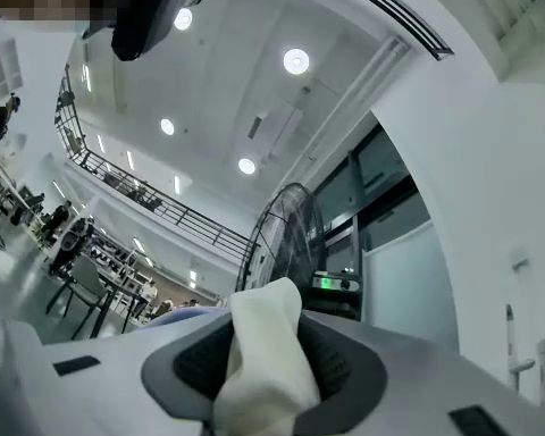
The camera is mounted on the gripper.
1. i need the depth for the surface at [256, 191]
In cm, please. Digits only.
612.8
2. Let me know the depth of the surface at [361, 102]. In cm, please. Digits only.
291.4
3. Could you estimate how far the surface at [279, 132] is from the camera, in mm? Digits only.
4469
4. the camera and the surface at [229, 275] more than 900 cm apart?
no
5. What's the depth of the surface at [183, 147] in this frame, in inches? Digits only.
210.3
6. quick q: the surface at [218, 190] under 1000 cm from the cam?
yes
